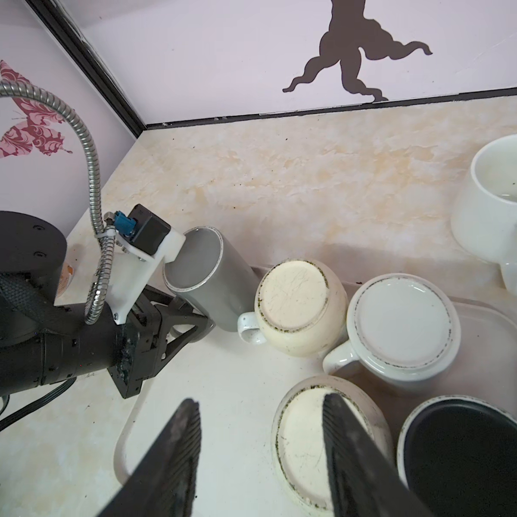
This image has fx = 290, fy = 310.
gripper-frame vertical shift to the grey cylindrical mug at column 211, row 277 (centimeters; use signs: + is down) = 6.6
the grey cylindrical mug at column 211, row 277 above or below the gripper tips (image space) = above
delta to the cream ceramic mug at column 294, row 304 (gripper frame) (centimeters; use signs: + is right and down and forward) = [3.4, 7.3, 14.7]
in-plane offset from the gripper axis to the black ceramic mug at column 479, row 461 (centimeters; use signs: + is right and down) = [12.6, 8.8]
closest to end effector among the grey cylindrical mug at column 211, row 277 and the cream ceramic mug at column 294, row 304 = cream ceramic mug
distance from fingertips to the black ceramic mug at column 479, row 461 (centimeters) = 15.7
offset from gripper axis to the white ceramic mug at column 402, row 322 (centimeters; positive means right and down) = [11.5, 6.6]
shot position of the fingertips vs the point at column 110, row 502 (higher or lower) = higher
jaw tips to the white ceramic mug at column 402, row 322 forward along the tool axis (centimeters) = 11.5
